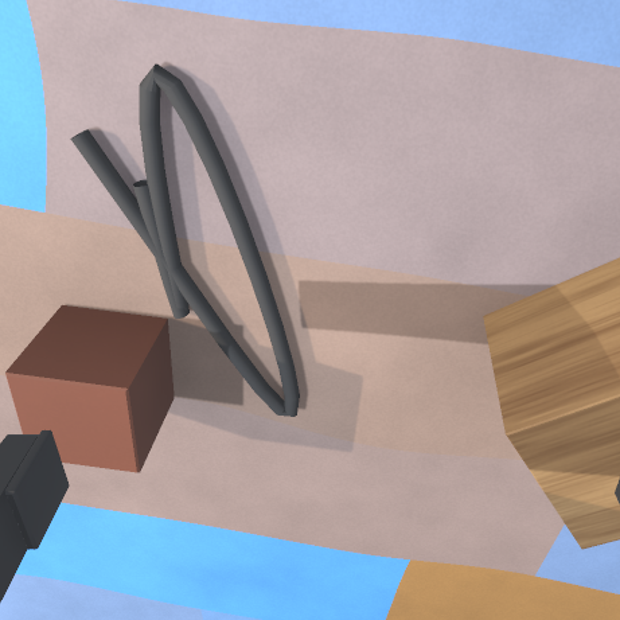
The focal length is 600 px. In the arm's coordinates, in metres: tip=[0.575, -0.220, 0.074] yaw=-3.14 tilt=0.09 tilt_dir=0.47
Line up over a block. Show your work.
Block: pixel (619, 386)
Going straight down, the gripper lands at: (358, 300)
Gap right in the image ≈ 0.051 m
Gap up in the image ≈ 0.010 m (measured in the arm's xy plane; from this camera angle, the point appears below the landing spot)
Image right, in the arm's axes = (cos(yaw), sin(yaw)) = (cos(-3.14), sin(-3.14)) = (-1.000, -0.002)
Image up, in the arm's axes = (-sin(yaw), cos(yaw)) = (0.002, -1.000)
Move = gap right × image right + gap up × image up = 0.051 × (-1.000, -0.002) + 0.010 × (0.002, -1.000) = (-0.051, -0.010) m
Target = tip + move = (0.575, -0.220) + (-0.051, -0.010) = (0.524, -0.230) m
Length of the move = √((-0.051)² + (-0.010)²) = 0.052 m
Lined up to begin with (within 0.02 m)? 0.052 ≥ 0.02, so no
